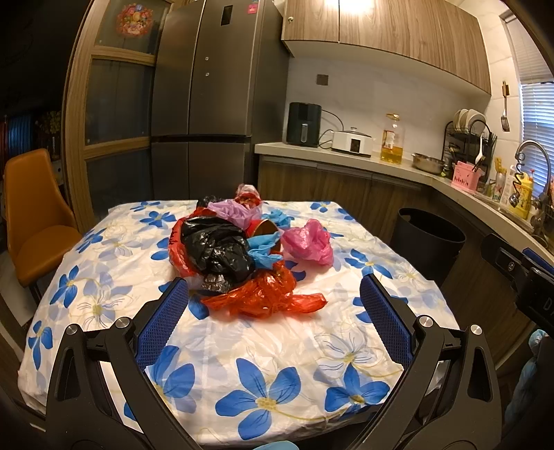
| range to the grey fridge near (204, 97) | 93 centimetres |
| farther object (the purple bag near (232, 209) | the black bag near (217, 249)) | the purple bag |
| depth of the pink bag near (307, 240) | 32 centimetres |
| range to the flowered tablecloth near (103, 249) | 32 centimetres |
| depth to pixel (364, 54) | 98 centimetres |
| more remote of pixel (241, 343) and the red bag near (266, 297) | the red bag near (266, 297) |
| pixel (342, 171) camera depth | 103 centimetres |
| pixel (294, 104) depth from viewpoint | 125 centimetres |
